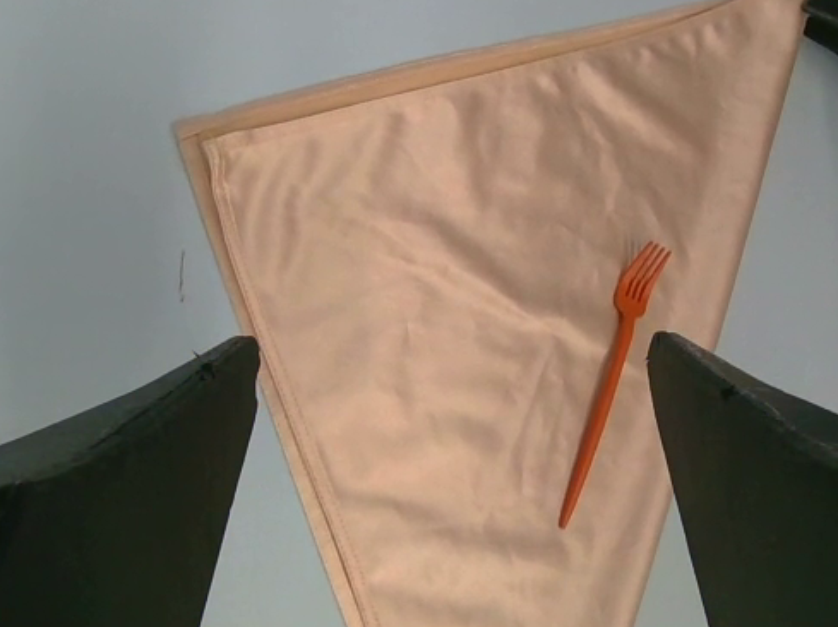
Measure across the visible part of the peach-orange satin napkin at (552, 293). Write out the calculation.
Real size: about 35.1 cm
Opposite edges: (494, 49), (632, 622)
Size in the image = sqrt((632 - 494)^2 + (622 - 49)^2) = 589 px
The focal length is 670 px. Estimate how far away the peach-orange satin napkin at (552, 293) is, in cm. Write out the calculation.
Depth = focal length * real size / size in the image = 670 * 35.1 / 589 = 39.9 cm
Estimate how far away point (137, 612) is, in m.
0.093
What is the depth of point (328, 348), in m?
0.348
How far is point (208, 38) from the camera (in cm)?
34.7
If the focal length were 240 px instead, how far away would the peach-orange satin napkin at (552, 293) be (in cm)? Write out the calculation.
Depth = focal length * real size / size in the image = 240 * 35.1 / 589 = 14.3 cm
